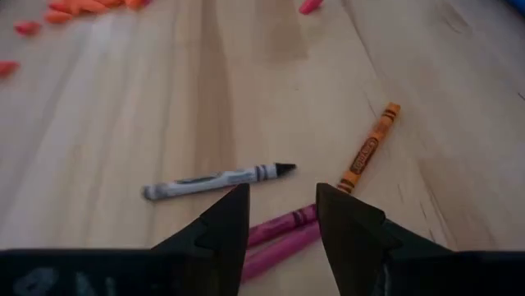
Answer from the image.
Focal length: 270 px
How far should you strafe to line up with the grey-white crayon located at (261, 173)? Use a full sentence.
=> The side-to-side move that centers the gripper on the grey-white crayon located at (261, 173) is 12mm to the left.
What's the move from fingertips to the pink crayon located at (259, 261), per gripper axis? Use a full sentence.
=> Expressed in the hand's own frame, the displacement to the pink crayon located at (259, 261) is 13mm to the left, 44mm down and 11mm forward.
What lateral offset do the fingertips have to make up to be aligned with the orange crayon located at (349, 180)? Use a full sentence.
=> Seen from the wrist camera, the orange crayon located at (349, 180) is offset from the fingertips by 38mm to the right.
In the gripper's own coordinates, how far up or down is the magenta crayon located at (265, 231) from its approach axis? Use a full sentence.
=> Relative to where the jaws point in the wrist view, the magenta crayon located at (265, 231) is 35mm down.
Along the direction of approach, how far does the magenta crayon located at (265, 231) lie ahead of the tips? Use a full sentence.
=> The remaining forward travel before the fingers are even with the magenta crayon located at (265, 231) is 24mm.
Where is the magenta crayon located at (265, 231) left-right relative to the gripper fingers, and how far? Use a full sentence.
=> The side-to-side move that centers the gripper on the magenta crayon located at (265, 231) is 10mm to the left.
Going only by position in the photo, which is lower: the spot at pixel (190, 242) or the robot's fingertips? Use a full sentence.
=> The spot at pixel (190, 242) is lower in the photo.
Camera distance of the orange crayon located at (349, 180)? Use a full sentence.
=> The camera depth at the orange crayon located at (349, 180) is 153mm.
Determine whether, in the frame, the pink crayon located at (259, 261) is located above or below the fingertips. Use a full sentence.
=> In the frame, the pink crayon located at (259, 261) is below the fingertips.
